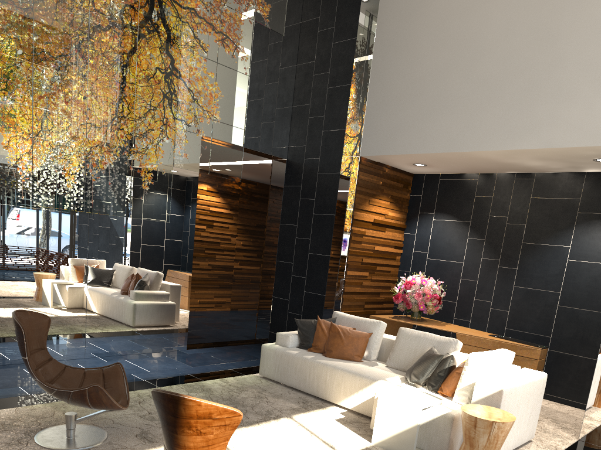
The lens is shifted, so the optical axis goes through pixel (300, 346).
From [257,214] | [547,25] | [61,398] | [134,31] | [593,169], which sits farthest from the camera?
[257,214]

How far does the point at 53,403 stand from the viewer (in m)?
4.38

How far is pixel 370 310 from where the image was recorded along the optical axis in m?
7.50

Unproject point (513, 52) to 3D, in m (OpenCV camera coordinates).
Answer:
(2.19, -3.03, 5.21)

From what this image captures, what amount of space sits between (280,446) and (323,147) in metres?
4.68

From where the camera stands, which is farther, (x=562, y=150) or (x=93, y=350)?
(x=93, y=350)

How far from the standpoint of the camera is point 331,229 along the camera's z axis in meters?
7.02

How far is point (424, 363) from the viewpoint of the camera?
467cm

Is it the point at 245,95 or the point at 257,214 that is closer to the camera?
the point at 245,95

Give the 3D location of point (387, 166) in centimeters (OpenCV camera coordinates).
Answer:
(121, -250, 703)

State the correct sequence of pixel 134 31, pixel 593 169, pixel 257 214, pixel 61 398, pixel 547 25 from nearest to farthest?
pixel 61 398, pixel 134 31, pixel 547 25, pixel 593 169, pixel 257 214

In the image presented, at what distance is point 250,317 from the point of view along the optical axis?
10510mm

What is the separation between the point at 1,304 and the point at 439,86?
5.34 m

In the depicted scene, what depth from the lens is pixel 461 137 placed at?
5.66 m

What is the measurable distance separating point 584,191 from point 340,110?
10.6 ft

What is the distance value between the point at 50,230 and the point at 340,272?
3.58 metres

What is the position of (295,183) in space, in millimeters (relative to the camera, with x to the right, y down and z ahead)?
(-73, -2400, 7426)

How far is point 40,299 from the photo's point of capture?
544 centimetres

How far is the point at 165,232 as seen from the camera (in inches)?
250

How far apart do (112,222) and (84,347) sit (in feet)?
4.87

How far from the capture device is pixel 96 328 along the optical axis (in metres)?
5.96

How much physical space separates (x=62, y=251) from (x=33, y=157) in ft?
4.53
